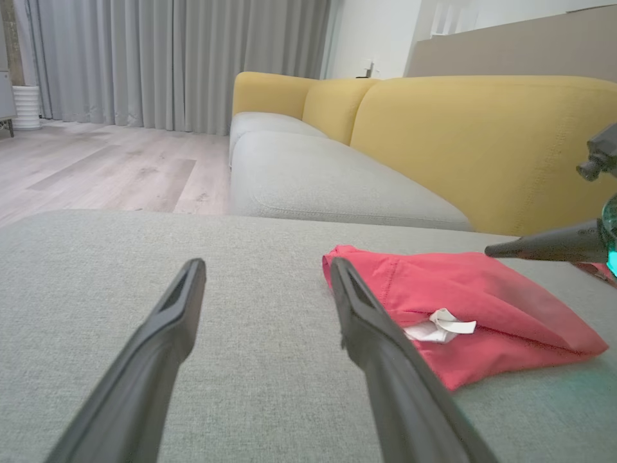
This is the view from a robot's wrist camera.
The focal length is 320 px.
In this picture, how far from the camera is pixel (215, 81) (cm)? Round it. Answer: Around 337 cm.
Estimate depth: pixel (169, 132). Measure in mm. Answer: Pixel (169, 132) sits about 3253 mm away.
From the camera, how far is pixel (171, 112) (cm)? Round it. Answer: Around 338 cm.
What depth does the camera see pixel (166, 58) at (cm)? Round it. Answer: The depth is 316 cm.
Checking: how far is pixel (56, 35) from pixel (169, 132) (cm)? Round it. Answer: Roughly 144 cm.
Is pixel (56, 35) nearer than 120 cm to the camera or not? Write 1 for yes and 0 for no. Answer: 0
